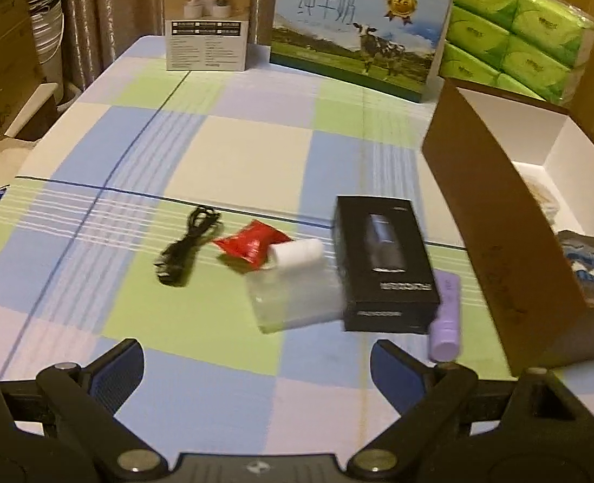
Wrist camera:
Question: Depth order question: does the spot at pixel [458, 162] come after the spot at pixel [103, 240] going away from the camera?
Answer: yes

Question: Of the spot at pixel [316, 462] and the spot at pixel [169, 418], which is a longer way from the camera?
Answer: the spot at pixel [169, 418]

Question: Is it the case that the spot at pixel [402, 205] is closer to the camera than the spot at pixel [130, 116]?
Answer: yes

